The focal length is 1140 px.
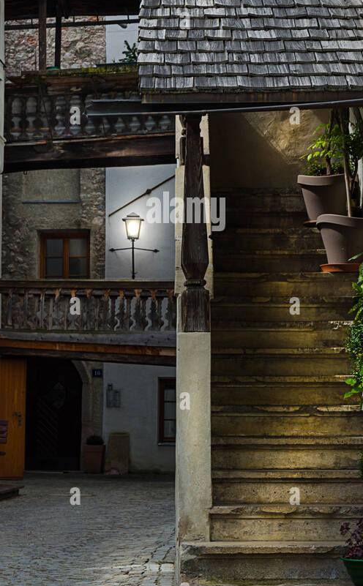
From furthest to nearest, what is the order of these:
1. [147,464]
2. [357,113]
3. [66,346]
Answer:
[147,464] → [66,346] → [357,113]

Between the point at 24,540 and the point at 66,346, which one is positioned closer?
the point at 24,540

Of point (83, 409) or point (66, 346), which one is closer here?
point (66, 346)

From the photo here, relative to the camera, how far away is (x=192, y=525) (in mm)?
7786

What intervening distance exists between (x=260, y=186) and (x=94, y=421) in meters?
11.4

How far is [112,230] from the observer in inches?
963

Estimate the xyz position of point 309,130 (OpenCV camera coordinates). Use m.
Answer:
(1.55, -1.96, 13.69)

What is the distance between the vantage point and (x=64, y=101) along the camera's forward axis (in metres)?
20.2

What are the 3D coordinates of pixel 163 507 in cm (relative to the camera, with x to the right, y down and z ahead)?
(-24, 287, 1540)

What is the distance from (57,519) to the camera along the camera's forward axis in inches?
532

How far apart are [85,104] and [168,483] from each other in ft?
22.7

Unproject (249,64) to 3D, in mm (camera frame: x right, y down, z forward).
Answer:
(454, -1514, 7512)

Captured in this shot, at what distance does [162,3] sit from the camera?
8093 millimetres

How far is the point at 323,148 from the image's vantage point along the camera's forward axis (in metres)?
10.3

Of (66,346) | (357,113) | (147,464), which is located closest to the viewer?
(357,113)

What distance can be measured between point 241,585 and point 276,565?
0.33 metres

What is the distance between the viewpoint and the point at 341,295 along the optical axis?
10973 mm

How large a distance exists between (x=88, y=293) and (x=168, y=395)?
5.07 m

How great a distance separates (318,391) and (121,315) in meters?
10.2

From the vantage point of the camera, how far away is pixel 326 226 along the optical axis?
8.88 m

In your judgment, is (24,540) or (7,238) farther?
(7,238)

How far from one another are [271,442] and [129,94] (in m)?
12.1

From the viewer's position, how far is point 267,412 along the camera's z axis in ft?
30.1
